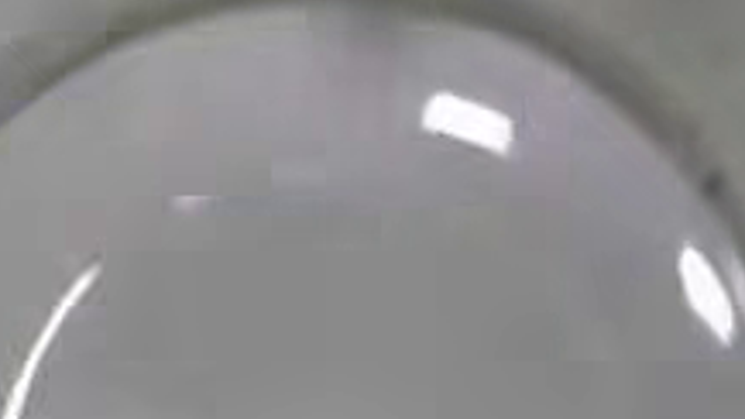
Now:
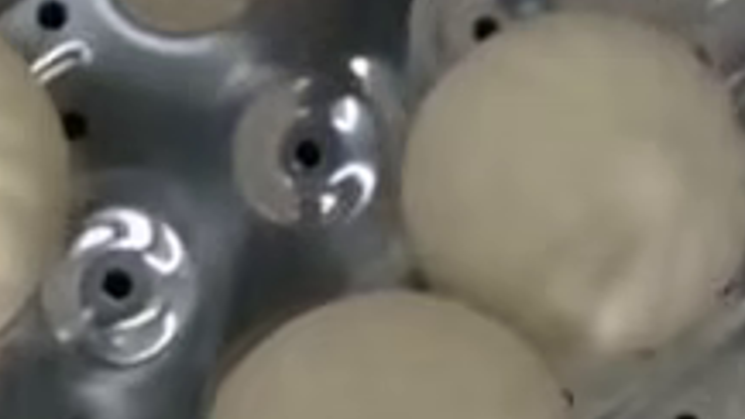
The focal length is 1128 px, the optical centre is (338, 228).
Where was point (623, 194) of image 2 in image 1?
out of view
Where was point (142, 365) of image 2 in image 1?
out of view
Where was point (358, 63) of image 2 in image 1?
out of view
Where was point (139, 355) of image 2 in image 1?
out of view
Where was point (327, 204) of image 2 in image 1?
out of view
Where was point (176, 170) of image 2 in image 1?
out of view
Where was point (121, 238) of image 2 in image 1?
out of view
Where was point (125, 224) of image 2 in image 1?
out of view
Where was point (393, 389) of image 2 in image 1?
out of view
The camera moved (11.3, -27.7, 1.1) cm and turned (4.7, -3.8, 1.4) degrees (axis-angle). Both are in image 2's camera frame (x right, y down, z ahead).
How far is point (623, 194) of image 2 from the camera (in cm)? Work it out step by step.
Match in image 1: out of view, so can't triangulate
Depth: about 21.6 cm
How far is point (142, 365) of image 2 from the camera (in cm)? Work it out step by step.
Match in image 1: out of view, so can't triangulate
Depth: about 25.0 cm
